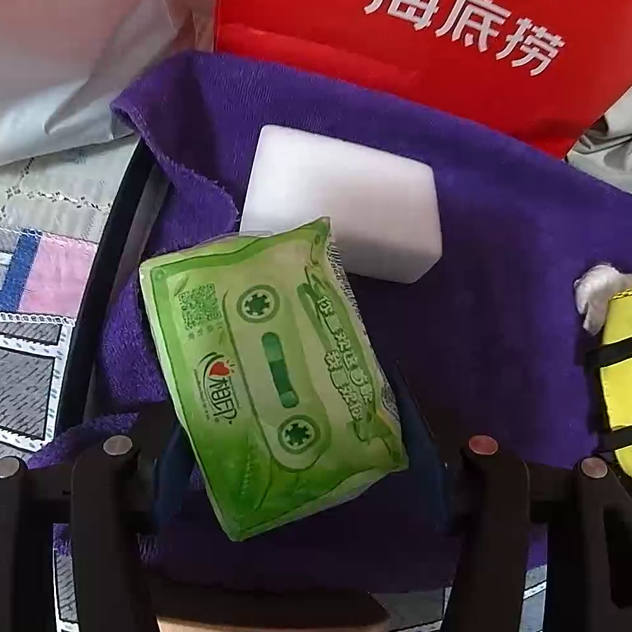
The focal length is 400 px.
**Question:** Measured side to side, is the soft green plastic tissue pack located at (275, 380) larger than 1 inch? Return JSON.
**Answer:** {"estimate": true}

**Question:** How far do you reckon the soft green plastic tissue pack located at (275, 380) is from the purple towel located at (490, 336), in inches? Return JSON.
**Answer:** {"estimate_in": 5.2}

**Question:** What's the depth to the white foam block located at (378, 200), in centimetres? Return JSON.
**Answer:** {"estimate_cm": 15.2}

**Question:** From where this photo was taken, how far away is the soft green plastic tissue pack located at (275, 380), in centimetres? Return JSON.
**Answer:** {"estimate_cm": 8.6}

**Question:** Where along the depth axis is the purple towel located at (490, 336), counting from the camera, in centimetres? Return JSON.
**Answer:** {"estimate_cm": 17.5}

